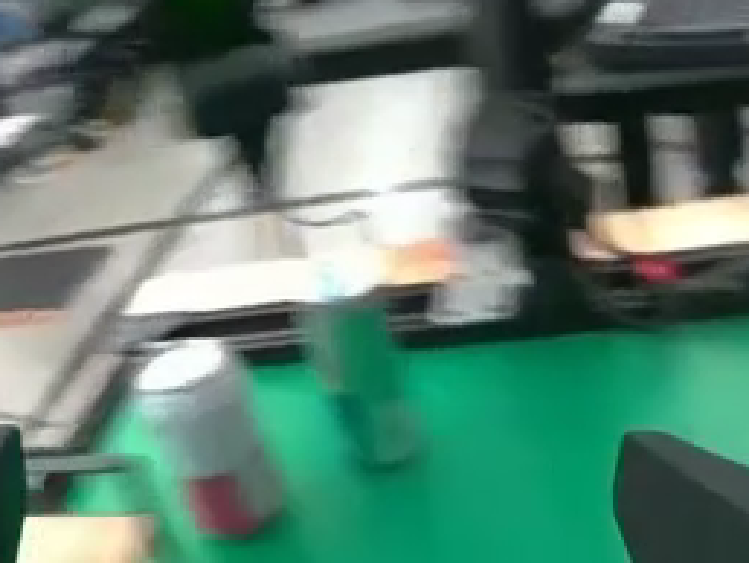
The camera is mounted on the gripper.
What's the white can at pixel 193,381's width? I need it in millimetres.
approx. 59 mm
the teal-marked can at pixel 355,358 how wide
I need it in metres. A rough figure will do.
approx. 0.05 m
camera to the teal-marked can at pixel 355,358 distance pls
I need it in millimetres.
approx. 581 mm
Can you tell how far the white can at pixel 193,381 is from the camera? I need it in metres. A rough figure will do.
approx. 0.56 m
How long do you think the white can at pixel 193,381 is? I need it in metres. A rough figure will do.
approx. 0.13 m
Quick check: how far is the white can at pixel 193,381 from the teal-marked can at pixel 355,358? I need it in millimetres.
approx. 102 mm
